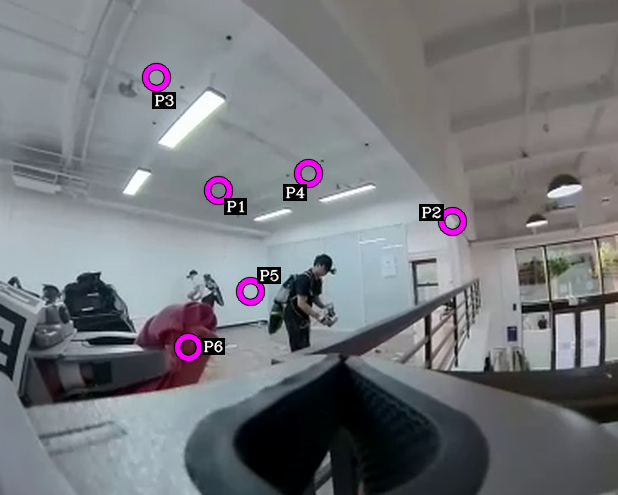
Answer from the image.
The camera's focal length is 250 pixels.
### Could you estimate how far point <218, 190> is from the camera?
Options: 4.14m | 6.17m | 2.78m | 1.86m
6.17m

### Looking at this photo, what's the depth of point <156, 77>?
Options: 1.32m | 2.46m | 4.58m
2.46m

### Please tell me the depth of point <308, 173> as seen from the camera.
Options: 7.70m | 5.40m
5.40m

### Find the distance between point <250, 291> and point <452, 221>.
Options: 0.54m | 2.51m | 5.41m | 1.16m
5.41m

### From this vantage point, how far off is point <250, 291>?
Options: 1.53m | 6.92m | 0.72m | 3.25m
6.92m

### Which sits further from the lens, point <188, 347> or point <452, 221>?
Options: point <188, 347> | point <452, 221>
point <452, 221>

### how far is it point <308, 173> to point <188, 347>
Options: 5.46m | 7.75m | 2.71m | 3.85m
5.46m

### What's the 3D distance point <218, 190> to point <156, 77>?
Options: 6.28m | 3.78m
3.78m

